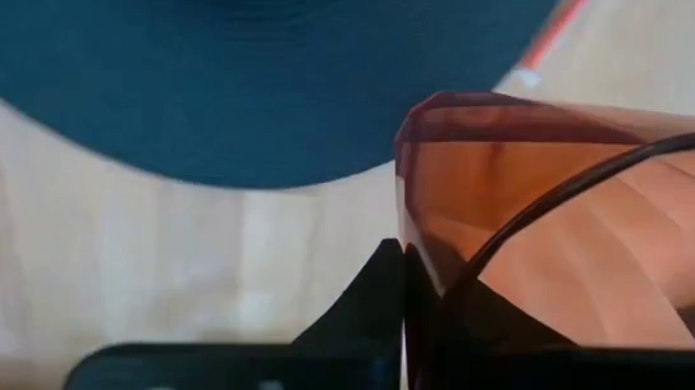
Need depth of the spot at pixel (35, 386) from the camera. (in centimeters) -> 31.2cm.
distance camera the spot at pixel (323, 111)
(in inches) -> 9.7in.
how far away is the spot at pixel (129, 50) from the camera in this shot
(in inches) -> 9.0in.
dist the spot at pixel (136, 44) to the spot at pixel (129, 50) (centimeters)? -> 0.5cm.
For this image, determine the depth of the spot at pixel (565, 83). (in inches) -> 9.8in.
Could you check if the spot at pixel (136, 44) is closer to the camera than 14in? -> Yes.
